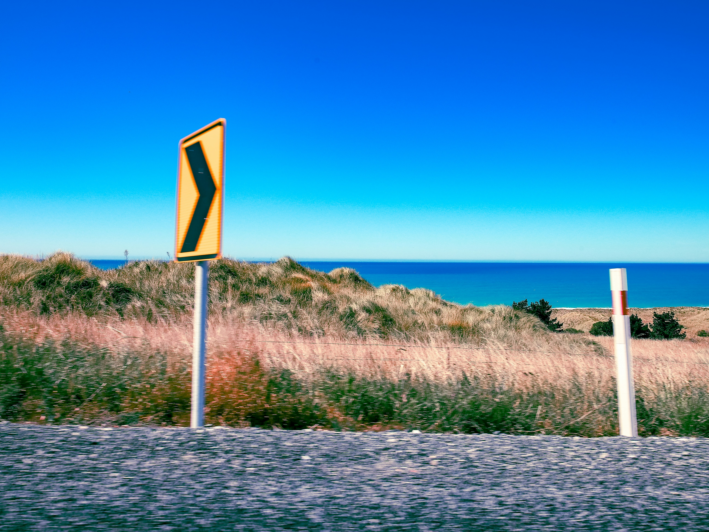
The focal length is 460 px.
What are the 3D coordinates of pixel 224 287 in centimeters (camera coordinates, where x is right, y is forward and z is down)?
(-421, 1496, 69)

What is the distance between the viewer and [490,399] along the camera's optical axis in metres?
4.86

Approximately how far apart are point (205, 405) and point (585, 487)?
11.0 feet

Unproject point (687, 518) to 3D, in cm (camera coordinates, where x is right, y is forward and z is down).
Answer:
(155, 220, 118)

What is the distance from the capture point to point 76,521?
76.6 inches

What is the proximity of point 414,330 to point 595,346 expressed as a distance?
6.55 metres

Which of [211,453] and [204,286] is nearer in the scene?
[211,453]

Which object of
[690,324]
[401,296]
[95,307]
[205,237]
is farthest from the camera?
[690,324]

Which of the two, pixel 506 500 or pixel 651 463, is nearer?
pixel 506 500

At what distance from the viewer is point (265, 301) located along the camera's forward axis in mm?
13912

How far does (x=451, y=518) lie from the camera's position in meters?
2.12

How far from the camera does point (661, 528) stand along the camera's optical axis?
2.08m

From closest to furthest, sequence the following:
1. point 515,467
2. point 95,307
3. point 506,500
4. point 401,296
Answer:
point 506,500 < point 515,467 < point 95,307 < point 401,296

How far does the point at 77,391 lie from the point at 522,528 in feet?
13.8

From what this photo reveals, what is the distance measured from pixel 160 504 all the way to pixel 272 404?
2.42 m

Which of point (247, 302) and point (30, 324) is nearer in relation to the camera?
point (30, 324)

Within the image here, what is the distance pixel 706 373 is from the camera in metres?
7.24

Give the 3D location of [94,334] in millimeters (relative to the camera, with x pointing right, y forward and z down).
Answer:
(-3886, 6865, 1022)

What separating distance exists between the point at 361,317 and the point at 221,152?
34.5 ft

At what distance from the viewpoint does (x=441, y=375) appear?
591 centimetres

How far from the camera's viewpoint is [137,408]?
4.25m

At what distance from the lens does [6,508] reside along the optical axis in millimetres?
2024

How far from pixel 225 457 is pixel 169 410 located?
1.85 m
